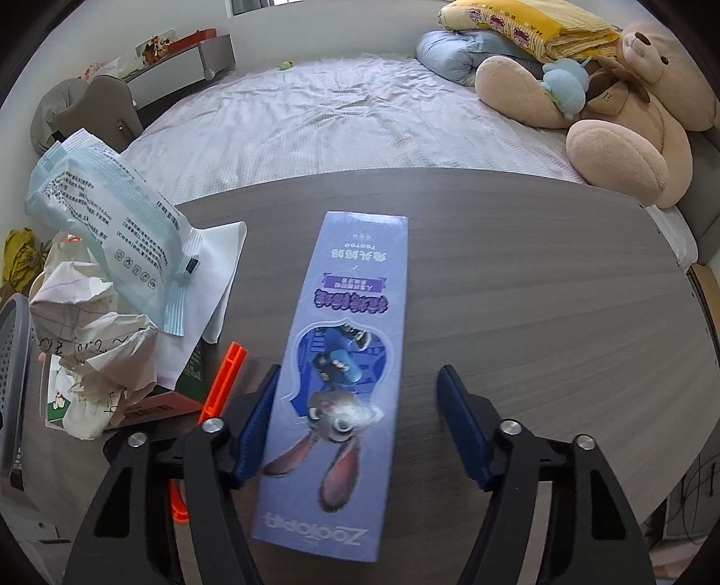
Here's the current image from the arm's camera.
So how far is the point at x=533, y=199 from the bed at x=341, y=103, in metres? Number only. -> 0.548
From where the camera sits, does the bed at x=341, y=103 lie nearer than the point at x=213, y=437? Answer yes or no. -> no
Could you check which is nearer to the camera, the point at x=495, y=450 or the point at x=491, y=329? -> point at x=495, y=450
